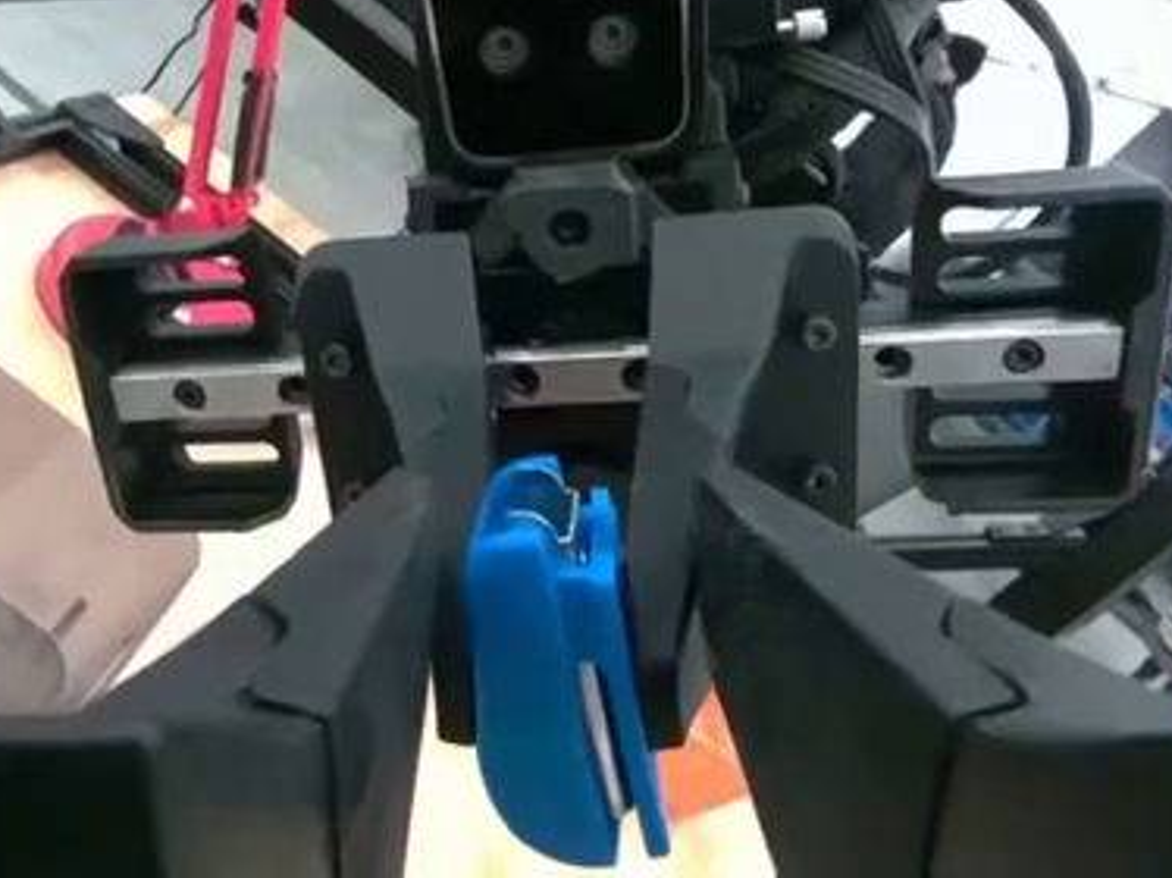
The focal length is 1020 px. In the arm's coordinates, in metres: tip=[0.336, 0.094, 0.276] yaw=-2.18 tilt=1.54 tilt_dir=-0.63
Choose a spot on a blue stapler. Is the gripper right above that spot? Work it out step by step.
Blue stapler: pixel (521, 754)
Going straight down, the gripper lands at: (559, 500)
Error right in the picture: about 0.008 m, ignoring height (the point only appears left of the landing spot because of the viewpoint)
Error up in the picture: about -0.018 m
Picture right, in the arm's axes = (cos(yaw), sin(yaw)) = (cos(-2.18), sin(-2.18)) = (-0.572, -0.820)
Picture up, in the arm's axes = (-sin(yaw), cos(yaw)) = (0.820, -0.572)
Move = error right * picture right + error up * picture up = 0.008 * (-0.572, -0.820) + (-0.018) * (0.820, -0.572) = (-0.019, 0.004) m
Target = tip + move = (0.336, 0.094) + (-0.019, 0.004) = (0.317, 0.098) m
Length of the move = sqrt((-0.019)^2 + 0.004^2) = 0.019 m
Lined up (within 0.02 m)? 0.019 < 0.02, so yes
